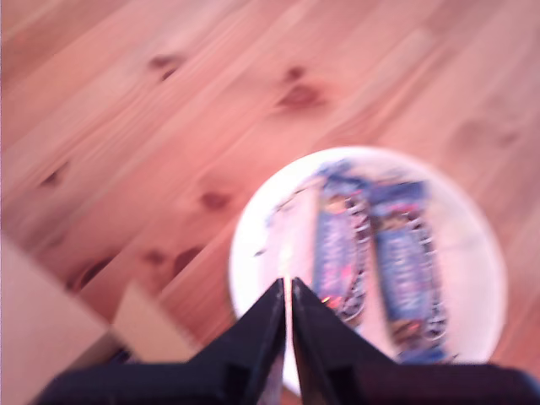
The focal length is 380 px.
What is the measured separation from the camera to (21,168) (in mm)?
328

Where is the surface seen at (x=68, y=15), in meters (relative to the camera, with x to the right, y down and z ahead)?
(-0.205, -0.190, 0.379)

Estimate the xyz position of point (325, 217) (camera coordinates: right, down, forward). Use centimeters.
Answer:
(3.9, 0.8, 29.7)

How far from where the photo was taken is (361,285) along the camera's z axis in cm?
27.9

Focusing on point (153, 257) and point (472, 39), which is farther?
point (472, 39)

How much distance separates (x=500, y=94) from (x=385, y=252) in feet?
0.693

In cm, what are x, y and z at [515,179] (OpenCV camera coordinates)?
(21.3, -2.5, 34.1)

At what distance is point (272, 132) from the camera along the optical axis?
1.135ft

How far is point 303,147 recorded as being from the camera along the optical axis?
343 millimetres

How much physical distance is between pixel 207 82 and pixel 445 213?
0.240 meters

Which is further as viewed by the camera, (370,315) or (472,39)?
(472,39)

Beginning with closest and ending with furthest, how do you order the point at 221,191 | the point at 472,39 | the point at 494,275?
the point at 494,275 → the point at 221,191 → the point at 472,39

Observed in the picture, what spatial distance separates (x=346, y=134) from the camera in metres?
0.348

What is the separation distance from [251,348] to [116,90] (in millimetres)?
334

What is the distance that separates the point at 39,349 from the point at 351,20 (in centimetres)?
38.0

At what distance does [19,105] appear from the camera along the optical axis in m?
0.347

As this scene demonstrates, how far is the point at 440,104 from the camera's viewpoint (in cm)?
36.1

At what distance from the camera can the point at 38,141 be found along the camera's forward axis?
1.103 ft

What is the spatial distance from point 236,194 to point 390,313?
0.154 meters

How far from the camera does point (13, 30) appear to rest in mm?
372

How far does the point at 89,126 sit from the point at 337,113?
0.224 metres

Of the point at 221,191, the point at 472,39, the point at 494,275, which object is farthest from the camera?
the point at 472,39

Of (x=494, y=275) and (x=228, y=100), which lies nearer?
(x=494, y=275)
